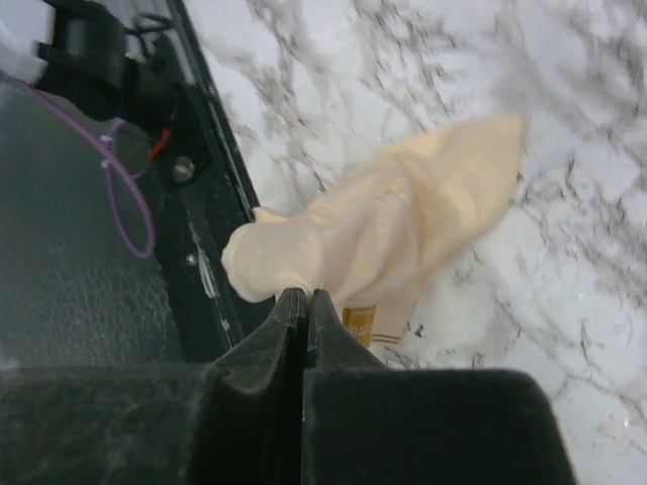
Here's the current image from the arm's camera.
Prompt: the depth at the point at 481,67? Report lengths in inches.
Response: 12.2in

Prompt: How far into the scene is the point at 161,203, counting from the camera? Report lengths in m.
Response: 0.452m

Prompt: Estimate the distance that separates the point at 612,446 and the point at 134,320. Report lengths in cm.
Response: 45.4cm

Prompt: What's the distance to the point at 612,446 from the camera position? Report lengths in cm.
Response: 24.9cm

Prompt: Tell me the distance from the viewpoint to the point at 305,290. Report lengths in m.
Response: 0.154m

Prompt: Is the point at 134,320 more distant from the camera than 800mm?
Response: nope

